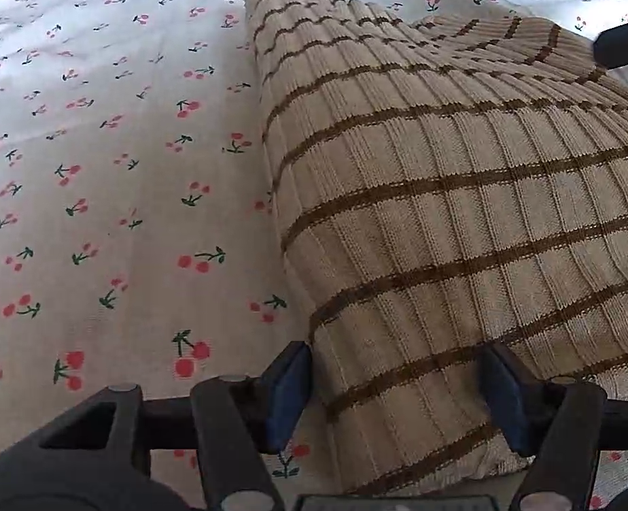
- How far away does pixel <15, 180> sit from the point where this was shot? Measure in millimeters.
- around 230 millimeters
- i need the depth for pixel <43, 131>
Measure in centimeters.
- around 25.7 centimeters
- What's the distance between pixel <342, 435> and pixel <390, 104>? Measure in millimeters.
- around 108 millimeters
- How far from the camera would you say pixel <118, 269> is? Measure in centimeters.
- around 18.8 centimeters
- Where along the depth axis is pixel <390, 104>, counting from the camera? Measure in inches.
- around 6.5 inches
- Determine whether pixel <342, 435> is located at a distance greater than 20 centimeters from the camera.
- no
